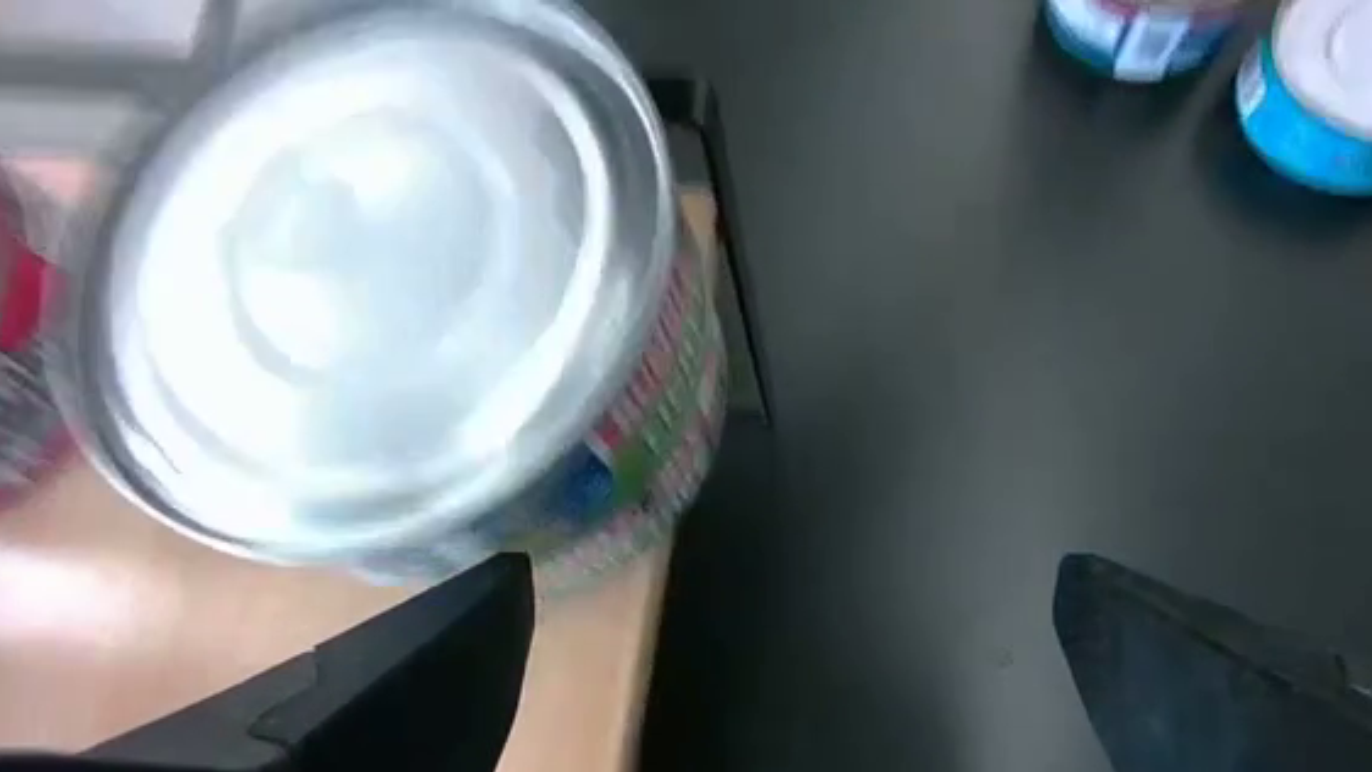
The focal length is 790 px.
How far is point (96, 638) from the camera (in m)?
0.159
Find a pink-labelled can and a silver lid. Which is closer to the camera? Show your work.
Pink-labelled can: pixel (1, 426), depth ≈ 15.5 cm
Silver lid: pixel (374, 272), depth ≈ 10.3 cm
Depths: 10.3 < 15.5
Answer: silver lid
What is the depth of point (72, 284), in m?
0.110
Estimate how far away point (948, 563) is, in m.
0.285
